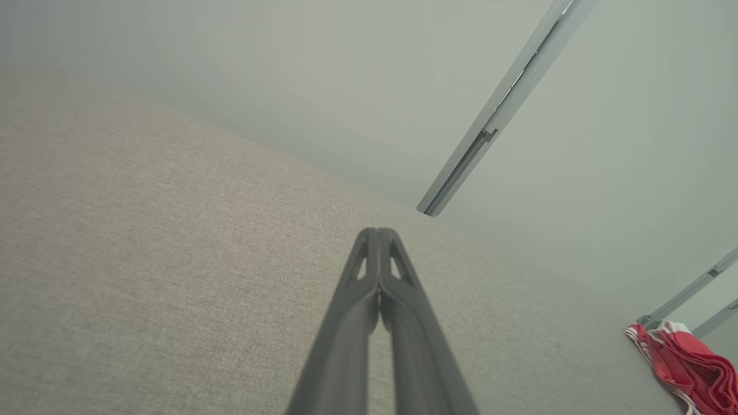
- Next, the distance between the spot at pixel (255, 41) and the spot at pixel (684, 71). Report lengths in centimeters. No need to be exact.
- Approximately 90 cm.
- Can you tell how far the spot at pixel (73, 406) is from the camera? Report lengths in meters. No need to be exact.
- Approximately 0.14 m.
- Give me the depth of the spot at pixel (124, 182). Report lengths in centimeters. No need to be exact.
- Approximately 26 cm.
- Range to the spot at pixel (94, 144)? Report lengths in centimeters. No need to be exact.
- Approximately 28 cm.
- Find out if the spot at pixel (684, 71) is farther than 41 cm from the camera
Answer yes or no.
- Yes.
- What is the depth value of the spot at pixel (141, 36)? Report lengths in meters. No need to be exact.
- Approximately 0.56 m.
